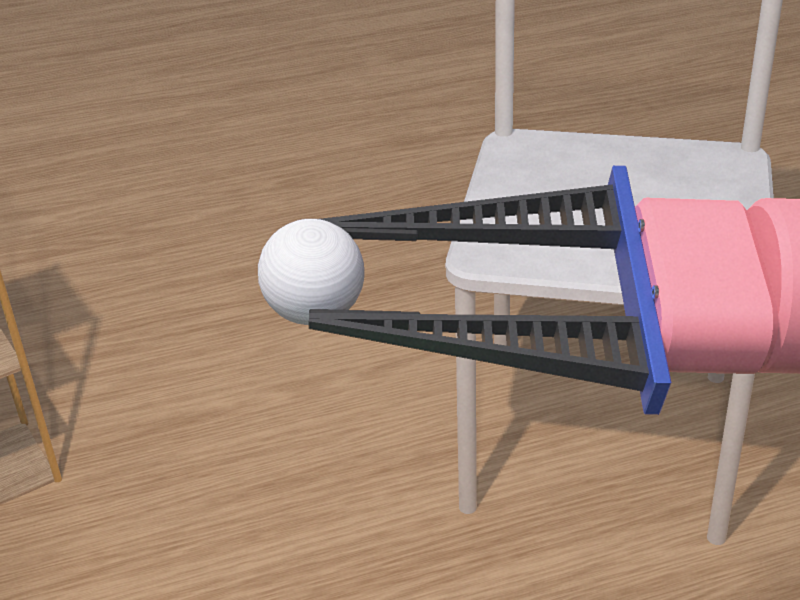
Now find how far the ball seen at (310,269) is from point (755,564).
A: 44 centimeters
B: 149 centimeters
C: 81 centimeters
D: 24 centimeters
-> B: 149 centimeters
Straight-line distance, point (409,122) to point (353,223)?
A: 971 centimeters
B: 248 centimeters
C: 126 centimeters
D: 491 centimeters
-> B: 248 centimeters
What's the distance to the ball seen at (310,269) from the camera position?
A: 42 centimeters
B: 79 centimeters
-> A: 42 centimeters
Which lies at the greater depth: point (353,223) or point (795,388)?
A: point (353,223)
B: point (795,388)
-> B: point (795,388)
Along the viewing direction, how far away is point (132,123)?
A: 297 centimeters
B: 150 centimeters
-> A: 297 centimeters
